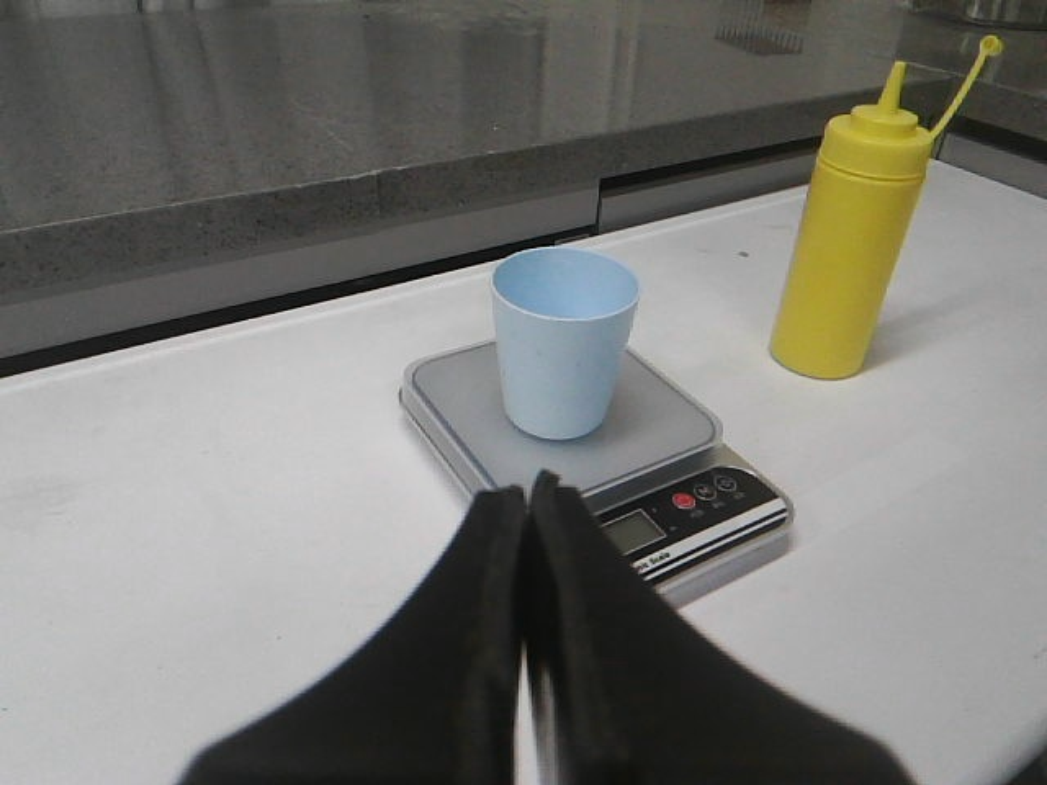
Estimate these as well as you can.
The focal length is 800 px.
Suppose a robot labels objects in order along a horizontal pass, and the cup seen at column 565, row 301 gets an earlier label than the bottle seen at column 871, row 170. Did it start at the right or left? left
If I want a cropped picture showing the cup seen at column 565, row 301 without the bottle seen at column 871, row 170, should I cut from the left or right side? right
